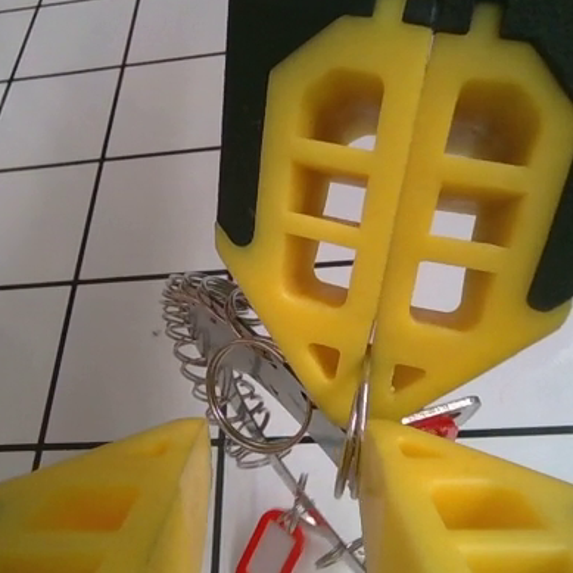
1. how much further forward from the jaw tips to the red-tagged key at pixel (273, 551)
Roughly 10.3 cm.
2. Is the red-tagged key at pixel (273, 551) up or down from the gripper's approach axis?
Down.
